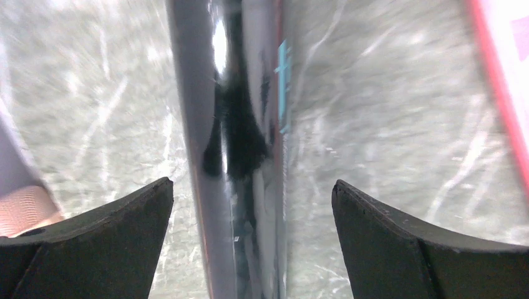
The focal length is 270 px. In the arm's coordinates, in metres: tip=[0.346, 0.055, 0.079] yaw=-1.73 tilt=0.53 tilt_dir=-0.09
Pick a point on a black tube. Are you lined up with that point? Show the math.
Black tube: pixel (230, 48)
Where the gripper would land: (252, 182)
Offset right in the picture ≈ -0.009 m
Offset up in the picture ≈ 0.069 m
Picture right, in the arm's axes = (cos(yaw), sin(yaw)) = (cos(-1.73), sin(-1.73)) = (-0.159, -0.987)
Picture up, in the arm's axes = (-sin(yaw), cos(yaw)) = (0.987, -0.159)
Move = offset right * picture right + offset up * picture up = -0.009 * (-0.159, -0.987) + 0.069 * (0.987, -0.159) = (0.070, -0.002) m
Target = tip + move = (0.346, 0.055) + (0.070, -0.002) = (0.416, 0.053) m
Distance to move = sqrt(0.070^2 + (-0.002)^2) = 0.070 m
Lined up (within 0.02 m)? 0.070 >= 0.02, so no
